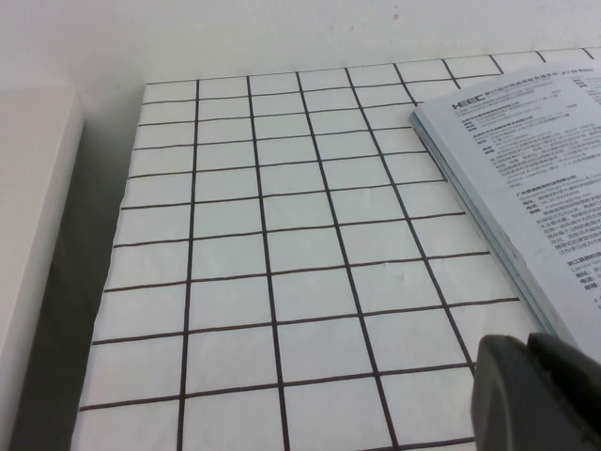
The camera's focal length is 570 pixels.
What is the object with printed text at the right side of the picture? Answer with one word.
Book
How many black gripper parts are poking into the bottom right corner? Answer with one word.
Two
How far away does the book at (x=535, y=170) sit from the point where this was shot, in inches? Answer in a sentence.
Measured from the camera, the book at (x=535, y=170) is 15.9 inches away.
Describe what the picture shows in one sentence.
A white surface marked with a grid of black lines has a thick printed book or stack of paper on its right side, with a dark gripper showing in the bottom right corner.
